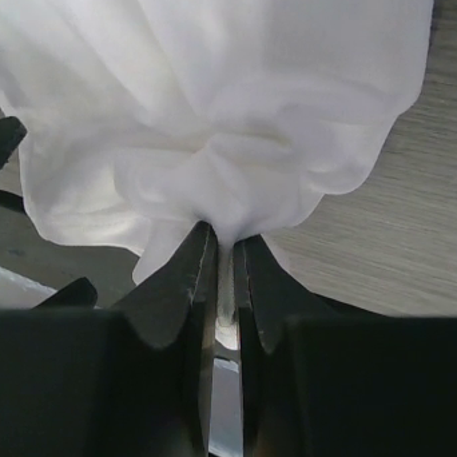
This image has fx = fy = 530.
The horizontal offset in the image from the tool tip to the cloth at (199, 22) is 6 mm left.
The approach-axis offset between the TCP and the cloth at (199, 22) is 27 mm.
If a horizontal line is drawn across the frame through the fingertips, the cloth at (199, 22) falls above it.
